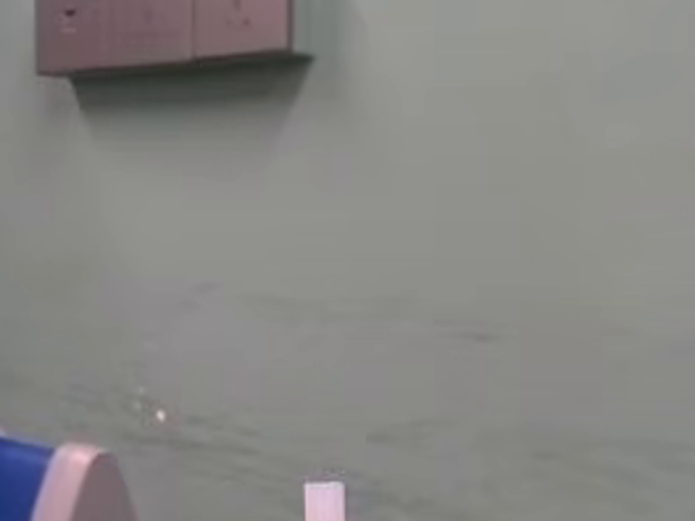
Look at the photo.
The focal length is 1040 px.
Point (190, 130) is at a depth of 842mm.
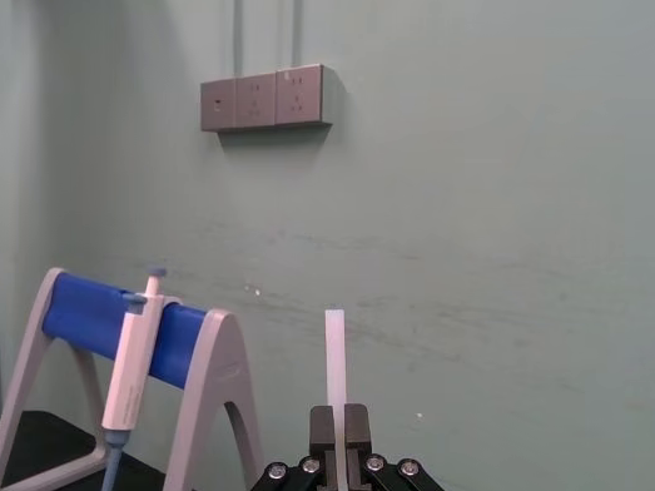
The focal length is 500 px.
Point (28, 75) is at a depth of 1257mm.
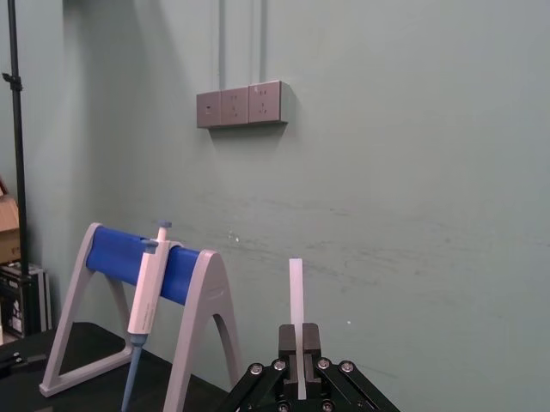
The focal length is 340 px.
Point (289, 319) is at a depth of 803mm.
